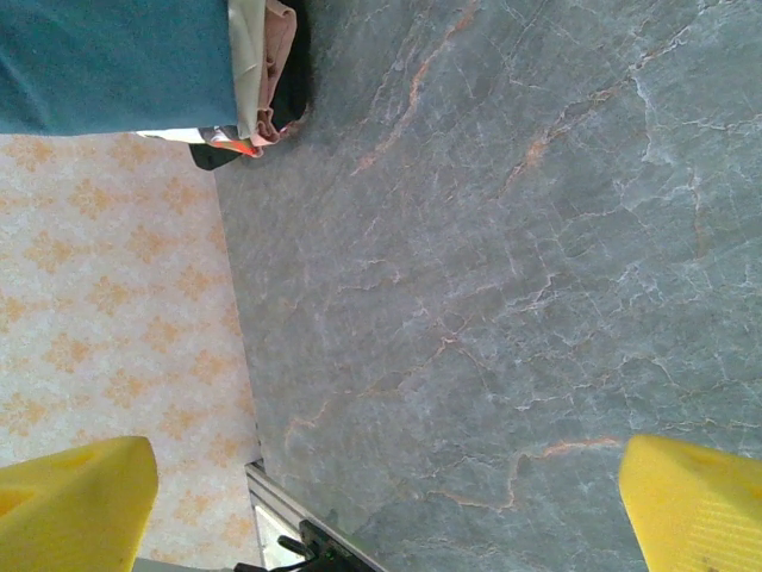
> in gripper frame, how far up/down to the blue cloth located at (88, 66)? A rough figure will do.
up: 3 inches
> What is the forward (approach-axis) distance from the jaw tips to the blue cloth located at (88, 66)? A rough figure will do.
11 inches
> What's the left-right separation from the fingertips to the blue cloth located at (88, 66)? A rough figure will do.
left: 8 inches
